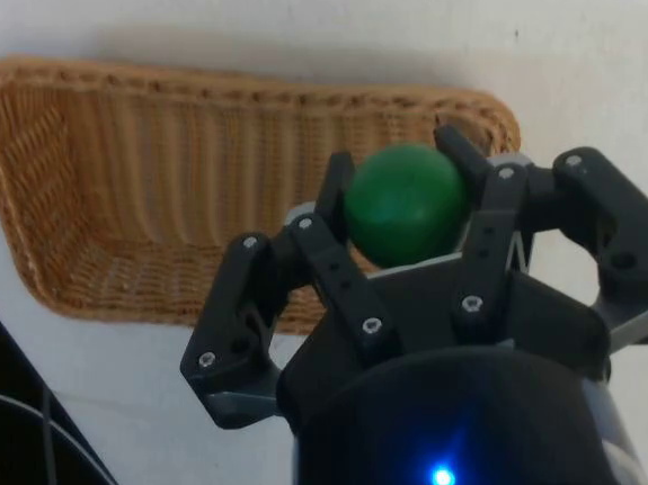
the spot at pixel 637,152 z distance from camera: 43.4 centimeters
the spot at pixel 512,461 distance from viewpoint: 10.1 centimeters
the spot at pixel 131,277 distance from viewpoint: 48.2 centimeters
the spot at pixel 98,367 → the spot at pixel 301,172 length: 29.7 centimeters
the spot at pixel 98,367 depth estimate: 61.3 centimeters
